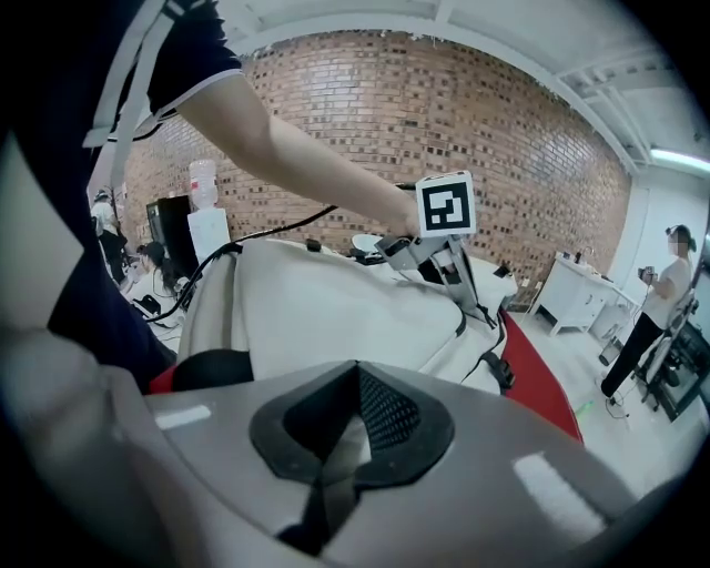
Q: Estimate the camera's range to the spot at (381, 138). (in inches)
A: 39.4 in
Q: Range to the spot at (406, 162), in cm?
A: 106.5 cm
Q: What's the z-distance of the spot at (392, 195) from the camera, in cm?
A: 20.5 cm
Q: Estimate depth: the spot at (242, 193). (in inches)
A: 50.0 in
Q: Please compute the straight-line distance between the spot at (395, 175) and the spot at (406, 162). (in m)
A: 0.130 m
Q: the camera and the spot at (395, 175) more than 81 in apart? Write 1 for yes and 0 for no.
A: 0
